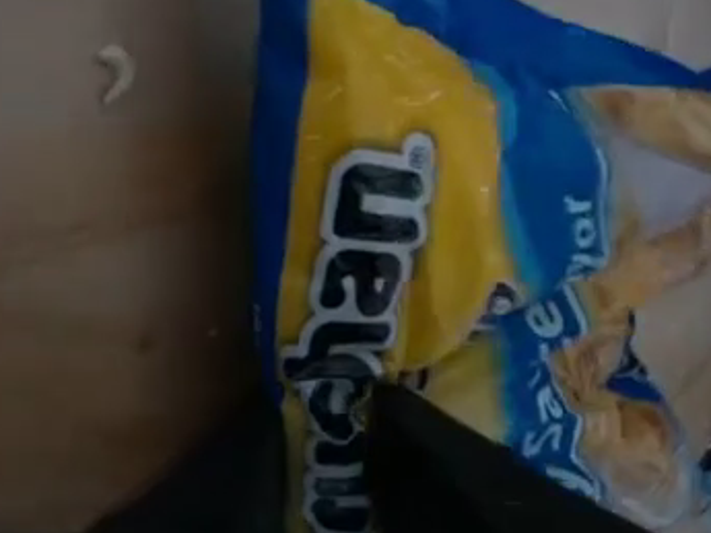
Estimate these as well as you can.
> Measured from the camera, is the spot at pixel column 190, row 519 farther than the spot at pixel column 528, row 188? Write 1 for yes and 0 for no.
0
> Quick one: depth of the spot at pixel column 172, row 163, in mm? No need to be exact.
Approximately 84 mm.
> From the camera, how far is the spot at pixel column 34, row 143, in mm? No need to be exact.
Approximately 68 mm.
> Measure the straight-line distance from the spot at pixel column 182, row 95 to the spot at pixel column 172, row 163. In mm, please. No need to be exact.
Approximately 9 mm.
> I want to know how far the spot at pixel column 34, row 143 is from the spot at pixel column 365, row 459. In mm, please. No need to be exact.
Approximately 66 mm.
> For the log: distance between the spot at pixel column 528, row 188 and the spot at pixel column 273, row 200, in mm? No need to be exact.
Approximately 54 mm.
